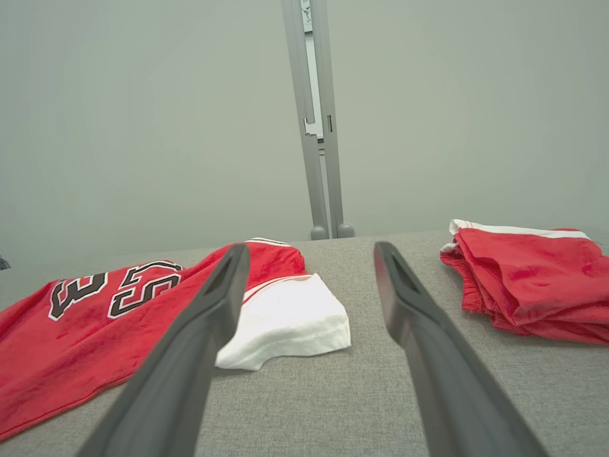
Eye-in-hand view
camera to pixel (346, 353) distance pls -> ~26.4 centimetres
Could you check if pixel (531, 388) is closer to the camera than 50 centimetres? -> yep
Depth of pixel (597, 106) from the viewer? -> ~61.5 centimetres
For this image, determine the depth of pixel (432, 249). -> ~40.2 centimetres
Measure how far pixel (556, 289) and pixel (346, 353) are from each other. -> ~16.9 centimetres
